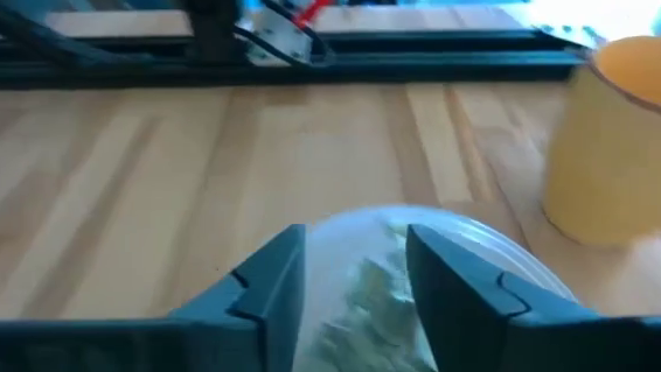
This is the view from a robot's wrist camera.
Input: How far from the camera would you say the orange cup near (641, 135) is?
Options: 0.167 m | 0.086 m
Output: 0.167 m
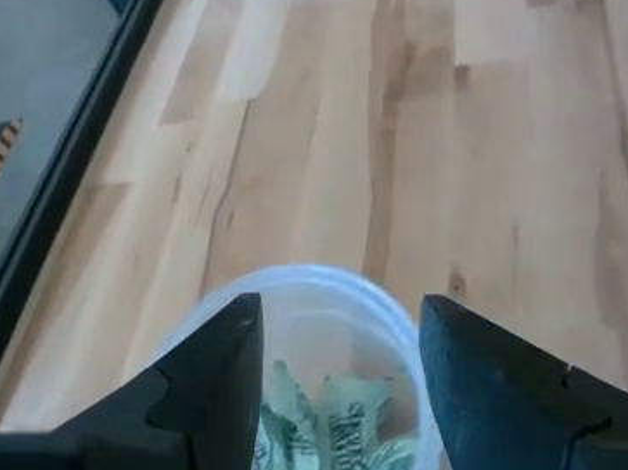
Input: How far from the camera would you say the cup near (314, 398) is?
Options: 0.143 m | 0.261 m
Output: 0.261 m
